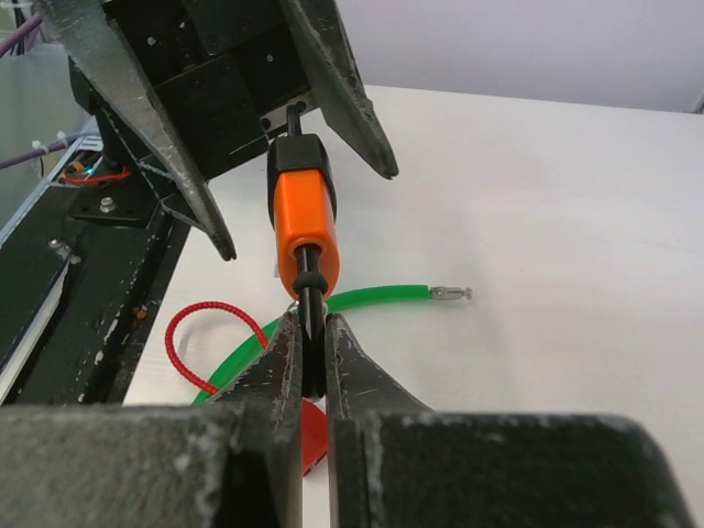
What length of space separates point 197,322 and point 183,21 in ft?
0.694

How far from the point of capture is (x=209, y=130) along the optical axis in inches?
8.44

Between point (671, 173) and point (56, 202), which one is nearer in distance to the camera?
point (56, 202)

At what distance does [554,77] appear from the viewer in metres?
0.734

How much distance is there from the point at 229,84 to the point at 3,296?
0.848 feet

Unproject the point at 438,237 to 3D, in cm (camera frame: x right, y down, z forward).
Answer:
(7.8, -2.4, 44.1)

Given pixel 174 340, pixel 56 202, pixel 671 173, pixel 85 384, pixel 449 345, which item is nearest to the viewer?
pixel 85 384

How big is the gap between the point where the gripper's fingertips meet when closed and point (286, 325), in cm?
2.2

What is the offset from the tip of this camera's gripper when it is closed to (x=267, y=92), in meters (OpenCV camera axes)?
(-0.028, -0.099, 0.072)

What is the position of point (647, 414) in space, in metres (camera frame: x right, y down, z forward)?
(0.197, 0.101, 0.330)

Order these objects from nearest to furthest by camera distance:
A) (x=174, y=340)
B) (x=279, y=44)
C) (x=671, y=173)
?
(x=279, y=44) → (x=174, y=340) → (x=671, y=173)

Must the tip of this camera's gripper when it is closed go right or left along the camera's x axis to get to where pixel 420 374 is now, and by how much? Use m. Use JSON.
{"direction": "right", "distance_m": 0.059}

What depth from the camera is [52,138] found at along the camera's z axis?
1.607 ft

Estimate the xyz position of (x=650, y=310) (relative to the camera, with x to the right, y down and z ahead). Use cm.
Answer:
(24.2, 3.8, 40.1)

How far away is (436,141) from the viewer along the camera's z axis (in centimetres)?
56.4

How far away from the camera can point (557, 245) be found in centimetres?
44.9

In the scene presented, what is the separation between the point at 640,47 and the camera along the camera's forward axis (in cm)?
70.7

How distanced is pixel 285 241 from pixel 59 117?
522 millimetres

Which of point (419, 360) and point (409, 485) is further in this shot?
point (419, 360)

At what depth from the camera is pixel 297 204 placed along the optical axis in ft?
0.472

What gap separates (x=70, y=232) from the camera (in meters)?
0.384

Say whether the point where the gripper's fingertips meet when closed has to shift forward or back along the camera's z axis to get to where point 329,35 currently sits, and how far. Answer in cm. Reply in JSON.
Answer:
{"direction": "forward", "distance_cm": 3.0}

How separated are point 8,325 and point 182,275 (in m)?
0.125

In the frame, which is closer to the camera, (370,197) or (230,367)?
(230,367)

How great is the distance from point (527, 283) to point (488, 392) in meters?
0.121

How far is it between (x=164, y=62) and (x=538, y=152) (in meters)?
0.477

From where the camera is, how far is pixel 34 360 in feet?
0.984
